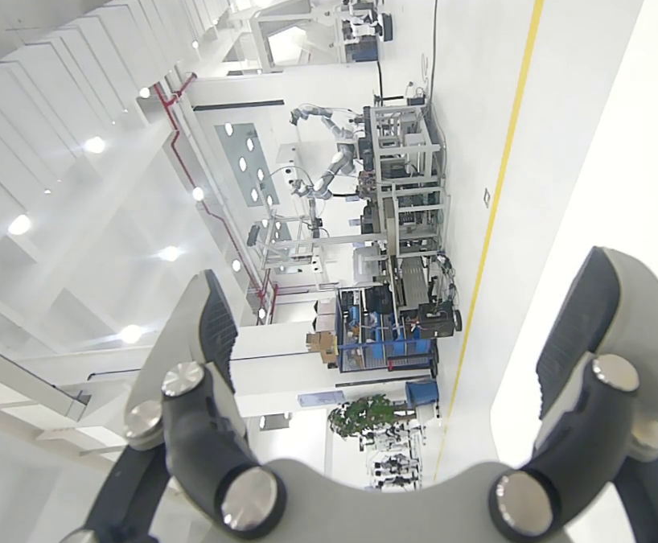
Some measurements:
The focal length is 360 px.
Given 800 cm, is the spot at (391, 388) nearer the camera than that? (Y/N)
Y.
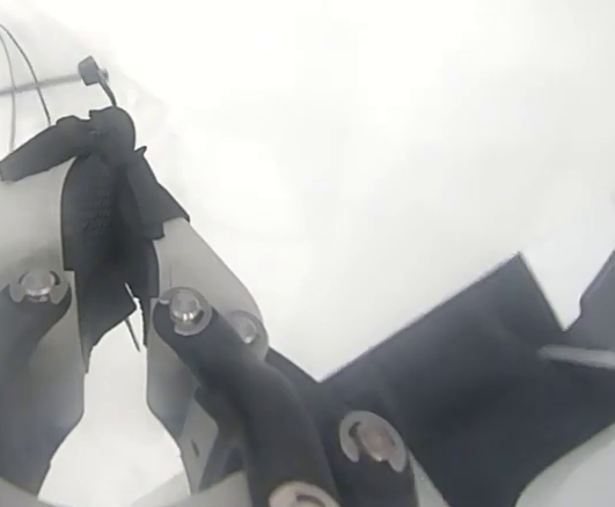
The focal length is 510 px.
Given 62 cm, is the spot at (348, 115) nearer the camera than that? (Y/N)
Y.
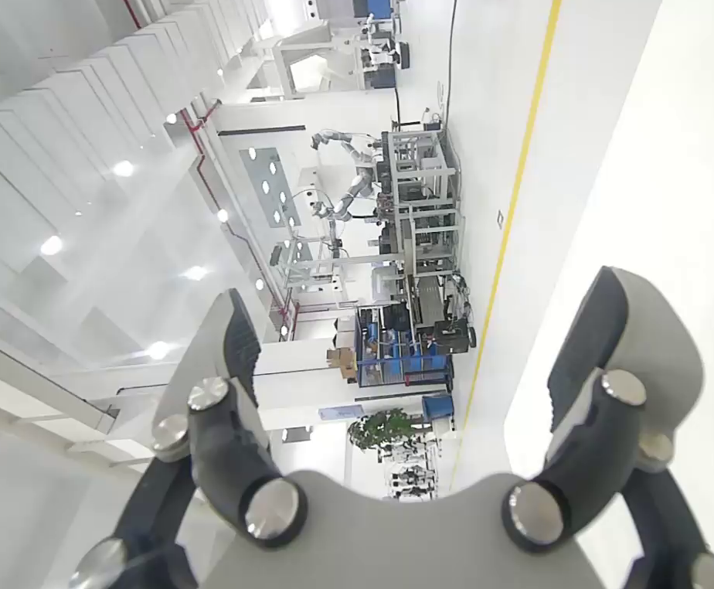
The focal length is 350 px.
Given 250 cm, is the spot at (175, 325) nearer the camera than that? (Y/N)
N.
